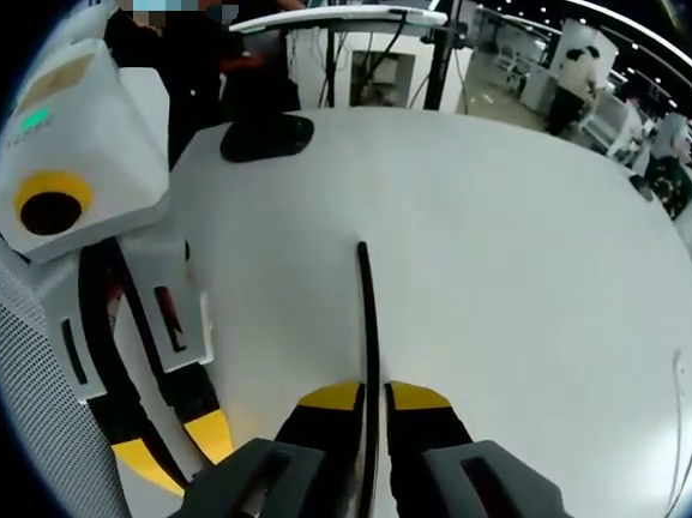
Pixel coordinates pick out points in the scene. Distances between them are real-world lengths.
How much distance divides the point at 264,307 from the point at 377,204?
4.45 inches

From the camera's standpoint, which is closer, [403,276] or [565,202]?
[403,276]

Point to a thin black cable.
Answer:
(371,317)

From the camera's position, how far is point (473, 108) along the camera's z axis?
6.707ft

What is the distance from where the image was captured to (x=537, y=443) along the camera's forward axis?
0.295 feet

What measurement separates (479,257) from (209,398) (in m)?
0.19

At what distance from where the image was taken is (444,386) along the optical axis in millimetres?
119

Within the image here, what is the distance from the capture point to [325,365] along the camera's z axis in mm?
127

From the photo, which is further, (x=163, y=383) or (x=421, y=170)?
(x=421, y=170)

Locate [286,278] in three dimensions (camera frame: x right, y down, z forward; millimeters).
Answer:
(-38, 12, 157)

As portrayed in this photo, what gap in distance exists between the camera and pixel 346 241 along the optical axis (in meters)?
0.17

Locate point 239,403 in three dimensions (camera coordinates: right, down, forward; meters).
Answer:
(-0.060, 0.078, 0.113)

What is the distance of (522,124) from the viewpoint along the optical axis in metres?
2.01

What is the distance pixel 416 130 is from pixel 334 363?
0.885 ft

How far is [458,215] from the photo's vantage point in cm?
19.0

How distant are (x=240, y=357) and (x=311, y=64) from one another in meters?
1.48

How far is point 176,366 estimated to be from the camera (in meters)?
0.08
